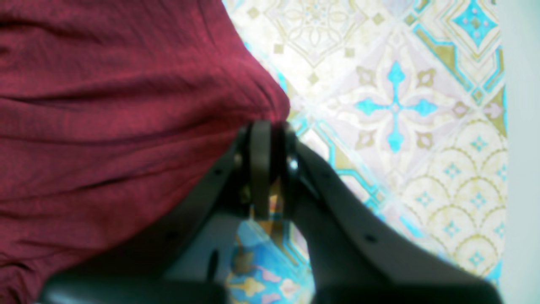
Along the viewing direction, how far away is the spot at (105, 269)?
The spot at (105, 269) sits about 0.046 metres away.
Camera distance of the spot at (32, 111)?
Depth: 0.144 metres.
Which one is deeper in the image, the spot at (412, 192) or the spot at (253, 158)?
Looks like the spot at (412, 192).
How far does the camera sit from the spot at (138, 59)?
0.150 metres.
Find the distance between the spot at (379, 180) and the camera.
Depth: 0.165 metres.
